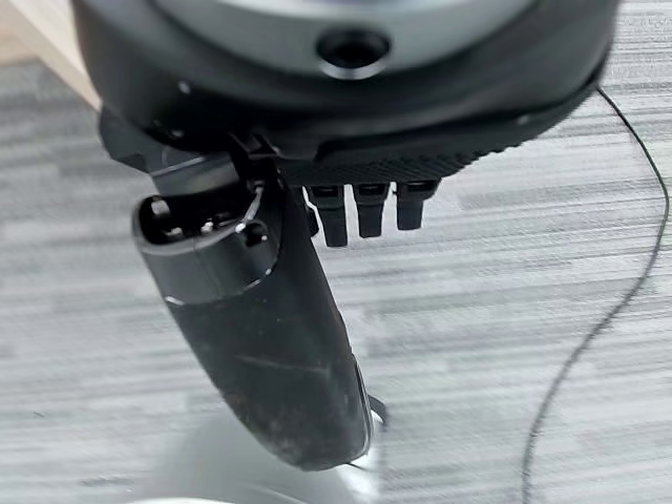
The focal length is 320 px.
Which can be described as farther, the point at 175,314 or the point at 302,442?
the point at 302,442

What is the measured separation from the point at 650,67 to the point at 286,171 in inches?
32.51

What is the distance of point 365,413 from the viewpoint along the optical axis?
0.105m

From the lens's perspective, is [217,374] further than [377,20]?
Yes

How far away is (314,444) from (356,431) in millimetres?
14

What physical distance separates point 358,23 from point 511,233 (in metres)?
0.590

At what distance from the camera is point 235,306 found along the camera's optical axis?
0.062m

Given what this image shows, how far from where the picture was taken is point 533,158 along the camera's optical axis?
55.2 cm

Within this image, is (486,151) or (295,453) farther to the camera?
(295,453)

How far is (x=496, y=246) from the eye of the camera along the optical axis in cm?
54.4

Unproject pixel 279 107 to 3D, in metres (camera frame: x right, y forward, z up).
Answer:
(-0.008, 0.047, 0.023)

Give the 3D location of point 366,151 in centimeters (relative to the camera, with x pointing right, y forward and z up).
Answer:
(0.6, 5.9, 2.1)

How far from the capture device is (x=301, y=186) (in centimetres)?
7.6

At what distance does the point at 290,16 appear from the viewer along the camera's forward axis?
0.124ft

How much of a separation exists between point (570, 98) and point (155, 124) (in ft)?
0.225

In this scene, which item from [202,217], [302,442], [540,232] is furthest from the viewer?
[540,232]

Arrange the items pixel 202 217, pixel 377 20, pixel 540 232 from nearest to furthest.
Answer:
1. pixel 377 20
2. pixel 202 217
3. pixel 540 232

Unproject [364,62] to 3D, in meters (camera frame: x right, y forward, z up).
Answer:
(0.004, 0.043, 0.027)

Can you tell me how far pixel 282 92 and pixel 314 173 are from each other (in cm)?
2.4

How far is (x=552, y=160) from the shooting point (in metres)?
0.549

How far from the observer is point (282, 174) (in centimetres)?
6.8

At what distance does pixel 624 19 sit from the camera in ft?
1.840

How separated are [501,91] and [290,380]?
0.238ft
